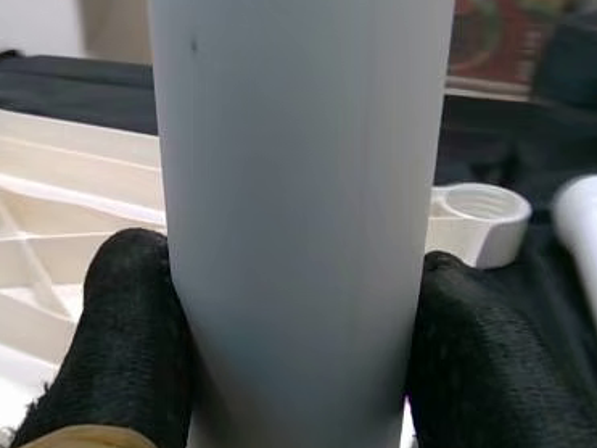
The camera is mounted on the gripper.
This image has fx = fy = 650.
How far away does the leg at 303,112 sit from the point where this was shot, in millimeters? about 64 mm
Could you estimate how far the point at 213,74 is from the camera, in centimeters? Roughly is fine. about 6 cm
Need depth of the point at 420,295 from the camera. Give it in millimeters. about 84 mm
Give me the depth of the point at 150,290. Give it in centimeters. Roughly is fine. about 7 cm
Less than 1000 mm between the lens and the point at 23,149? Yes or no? yes
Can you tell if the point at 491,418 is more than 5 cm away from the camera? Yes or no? yes
